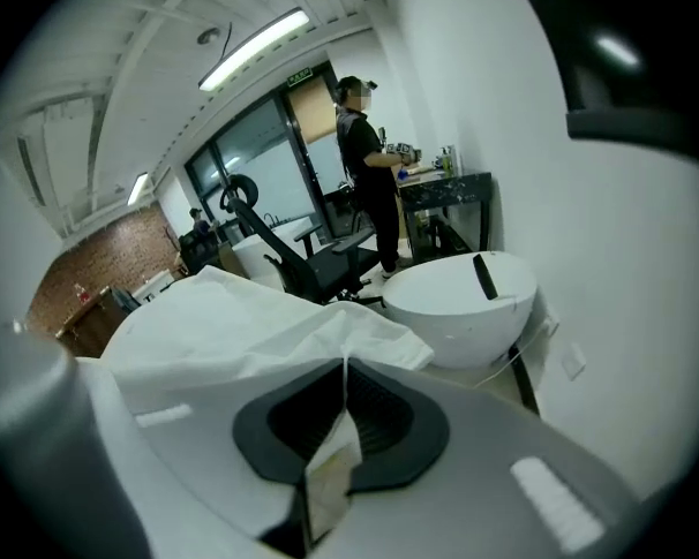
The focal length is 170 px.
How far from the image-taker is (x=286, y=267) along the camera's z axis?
87.5cm

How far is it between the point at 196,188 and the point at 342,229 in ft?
11.171

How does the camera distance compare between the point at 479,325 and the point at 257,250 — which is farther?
the point at 257,250

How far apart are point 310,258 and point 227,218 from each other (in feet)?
10.394

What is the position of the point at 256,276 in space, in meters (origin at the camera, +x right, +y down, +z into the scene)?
(-1.573, -0.051, 2.728)

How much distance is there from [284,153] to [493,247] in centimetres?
291.9

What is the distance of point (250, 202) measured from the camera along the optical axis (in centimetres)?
60.0

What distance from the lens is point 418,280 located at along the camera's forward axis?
0.789 m

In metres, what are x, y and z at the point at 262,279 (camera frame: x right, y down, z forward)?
(-1.389, 0.006, 2.592)

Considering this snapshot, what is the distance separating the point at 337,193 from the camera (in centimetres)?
256.3

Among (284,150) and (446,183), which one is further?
(284,150)

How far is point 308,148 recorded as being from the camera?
7.123 feet

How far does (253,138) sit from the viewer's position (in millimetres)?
2132

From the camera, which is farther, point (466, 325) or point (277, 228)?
point (277, 228)

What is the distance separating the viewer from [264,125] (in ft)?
6.502

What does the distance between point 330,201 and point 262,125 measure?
1.710 metres

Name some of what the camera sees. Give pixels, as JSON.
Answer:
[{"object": "cloth", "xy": [243, 332]}]

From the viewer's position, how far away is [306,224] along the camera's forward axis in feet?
8.629
